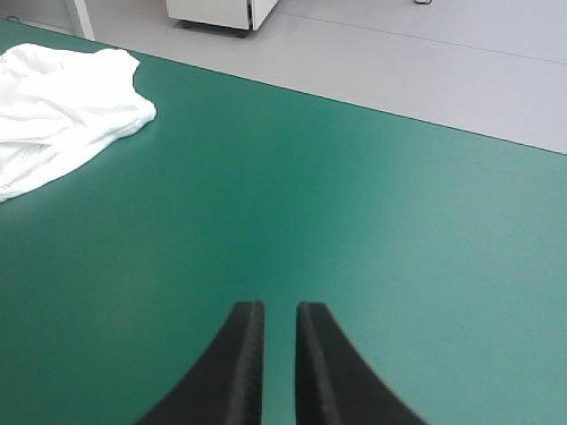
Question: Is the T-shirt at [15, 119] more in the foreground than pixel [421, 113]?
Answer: Yes.

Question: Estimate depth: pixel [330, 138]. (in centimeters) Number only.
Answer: 64.8

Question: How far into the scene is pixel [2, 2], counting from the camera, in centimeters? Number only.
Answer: 224.6

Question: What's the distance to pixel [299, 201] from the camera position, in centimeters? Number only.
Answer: 57.7

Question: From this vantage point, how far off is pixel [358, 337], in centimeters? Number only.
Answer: 46.7

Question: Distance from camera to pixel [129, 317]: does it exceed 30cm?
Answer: Yes.

